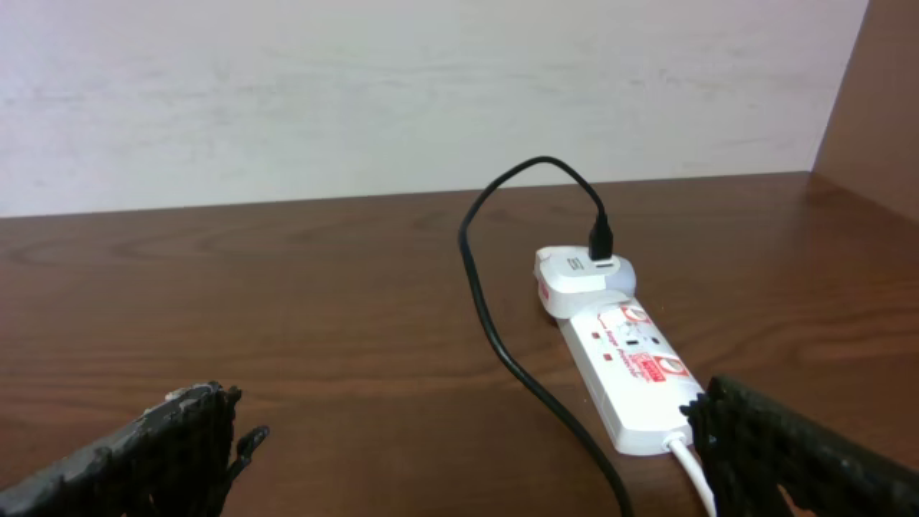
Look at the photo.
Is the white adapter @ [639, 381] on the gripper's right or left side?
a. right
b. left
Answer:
a.
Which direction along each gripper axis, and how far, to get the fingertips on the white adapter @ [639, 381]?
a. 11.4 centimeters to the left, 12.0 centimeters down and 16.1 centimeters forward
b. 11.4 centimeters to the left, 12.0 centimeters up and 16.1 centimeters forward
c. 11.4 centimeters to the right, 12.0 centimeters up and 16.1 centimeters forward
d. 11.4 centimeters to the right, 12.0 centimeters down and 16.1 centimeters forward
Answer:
d.
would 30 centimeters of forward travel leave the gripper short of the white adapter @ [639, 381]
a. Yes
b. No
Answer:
b.
